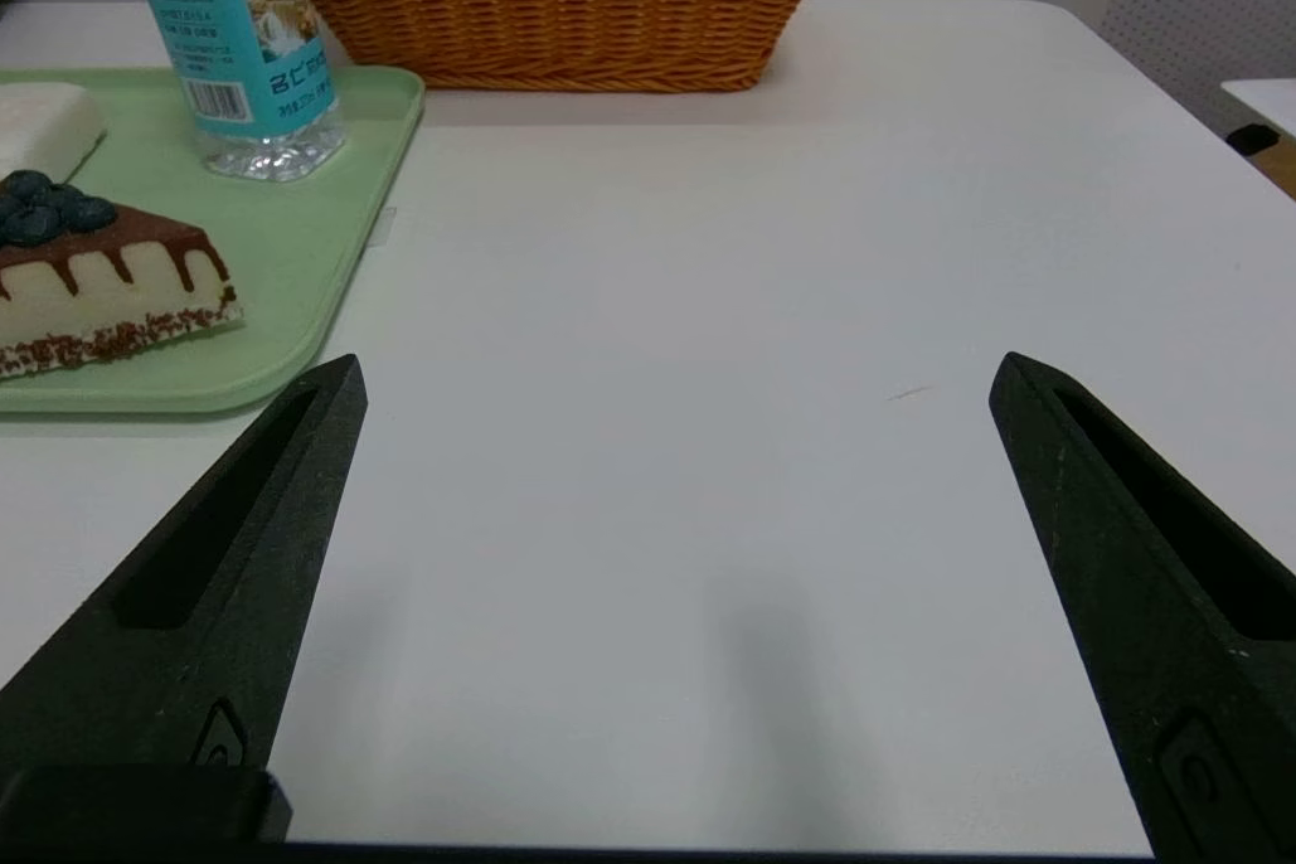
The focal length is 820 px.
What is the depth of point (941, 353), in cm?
28.2
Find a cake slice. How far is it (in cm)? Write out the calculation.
Location: (52, 280)
Edge pixels: (23, 171), (84, 362)
Size in pixels = sqrt((84 - 23)^2 + (362 - 171)^2) = 201 px
True size: about 6.6 cm
Distance from the camera = focal length * true size / size in pixels = 820 * 6.6 / 201 = 26.9 cm
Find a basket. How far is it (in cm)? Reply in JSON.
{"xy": [629, 24], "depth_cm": 40.8}
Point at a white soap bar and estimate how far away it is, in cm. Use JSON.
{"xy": [8, 125], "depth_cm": 35.3}
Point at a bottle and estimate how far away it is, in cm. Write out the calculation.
Location: (231, 5)
Edge pixels: (181, 80), (326, 29)
Size in pixels = sqrt((326 - 181)^2 + (80 - 29)^2) = 154 px
True size: about 6.5 cm
Distance from the camera = focal length * true size / size in pixels = 820 * 6.5 / 154 = 34.6 cm
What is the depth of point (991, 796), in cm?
17.1
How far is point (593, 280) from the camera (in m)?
0.32
